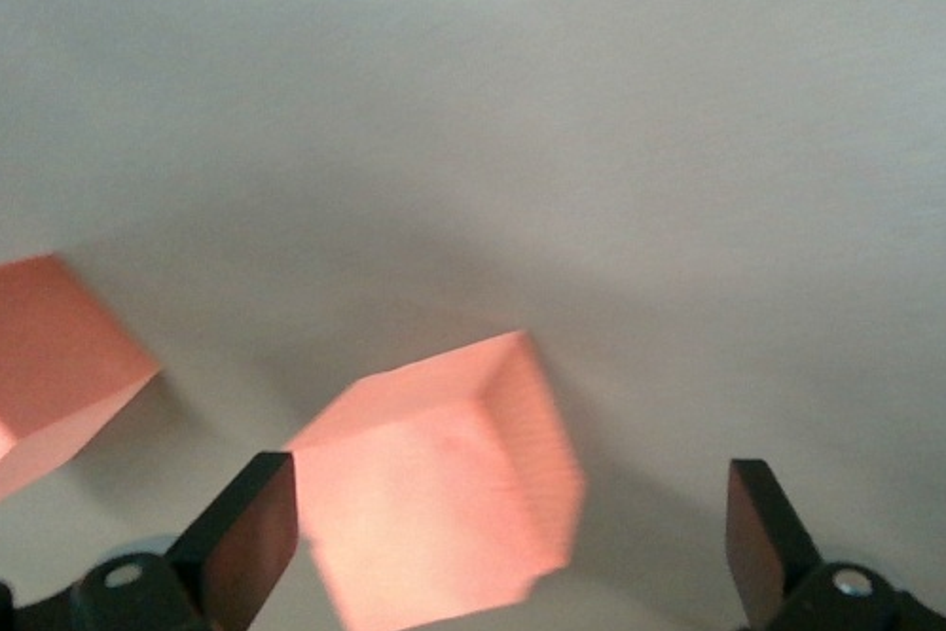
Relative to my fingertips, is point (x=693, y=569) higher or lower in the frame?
lower

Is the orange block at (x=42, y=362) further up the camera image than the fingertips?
yes

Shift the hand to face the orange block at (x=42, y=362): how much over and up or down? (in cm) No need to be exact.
16 cm to the left; 1 cm up

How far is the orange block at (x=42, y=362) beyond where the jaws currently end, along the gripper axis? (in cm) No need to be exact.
7 cm

